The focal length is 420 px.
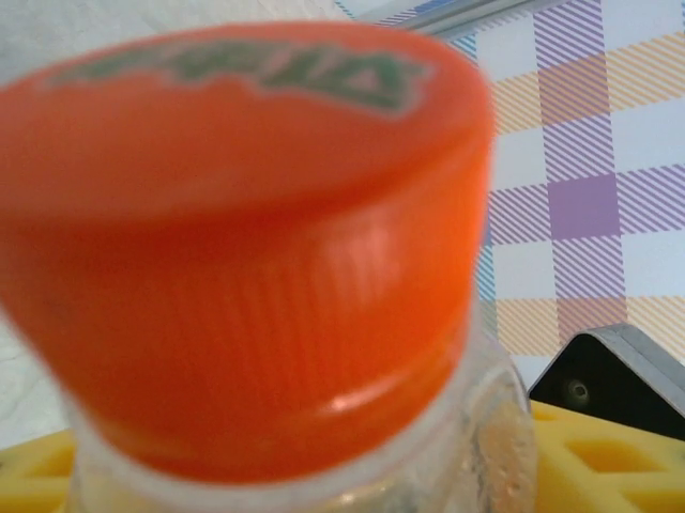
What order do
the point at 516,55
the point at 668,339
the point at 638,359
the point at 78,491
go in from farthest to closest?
the point at 516,55
the point at 668,339
the point at 638,359
the point at 78,491

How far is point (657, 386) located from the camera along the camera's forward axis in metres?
0.121

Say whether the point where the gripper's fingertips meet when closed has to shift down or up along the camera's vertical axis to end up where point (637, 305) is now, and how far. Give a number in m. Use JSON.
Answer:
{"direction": "down", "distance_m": 0.031}

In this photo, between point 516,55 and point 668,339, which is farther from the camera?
point 516,55

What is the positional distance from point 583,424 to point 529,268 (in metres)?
0.630

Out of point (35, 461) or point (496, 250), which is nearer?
point (35, 461)

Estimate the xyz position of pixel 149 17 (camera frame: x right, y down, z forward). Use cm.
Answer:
(-15.4, -19.8, 34.3)

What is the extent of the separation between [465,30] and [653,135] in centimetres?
32.6

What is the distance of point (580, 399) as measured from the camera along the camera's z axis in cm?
13.8

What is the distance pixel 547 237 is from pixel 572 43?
0.292 metres

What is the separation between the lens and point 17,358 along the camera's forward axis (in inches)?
9.76

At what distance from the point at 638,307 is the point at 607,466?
634 mm

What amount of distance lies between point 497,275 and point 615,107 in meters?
0.292

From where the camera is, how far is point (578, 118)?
61.6 centimetres

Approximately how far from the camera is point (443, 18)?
0.682m

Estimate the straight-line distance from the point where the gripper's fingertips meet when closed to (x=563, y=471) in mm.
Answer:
46

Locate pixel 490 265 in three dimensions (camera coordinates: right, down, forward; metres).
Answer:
(0.250, 0.012, 0.679)

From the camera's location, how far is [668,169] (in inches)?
22.13

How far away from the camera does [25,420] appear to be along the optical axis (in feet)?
0.817

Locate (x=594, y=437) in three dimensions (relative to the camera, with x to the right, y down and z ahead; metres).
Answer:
(0.043, 0.030, 0.070)

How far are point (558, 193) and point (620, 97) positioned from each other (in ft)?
0.502

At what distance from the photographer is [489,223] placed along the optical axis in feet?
2.229

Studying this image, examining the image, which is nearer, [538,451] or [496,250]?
[538,451]

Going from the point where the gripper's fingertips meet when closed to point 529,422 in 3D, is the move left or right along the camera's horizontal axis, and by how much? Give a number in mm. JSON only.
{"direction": "right", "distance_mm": 34}

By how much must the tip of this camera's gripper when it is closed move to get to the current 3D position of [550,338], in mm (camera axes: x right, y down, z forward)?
(324, 87, 541)

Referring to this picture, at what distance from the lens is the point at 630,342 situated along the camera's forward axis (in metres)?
0.134

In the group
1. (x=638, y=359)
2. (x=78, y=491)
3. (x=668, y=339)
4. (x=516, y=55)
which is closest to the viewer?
(x=78, y=491)
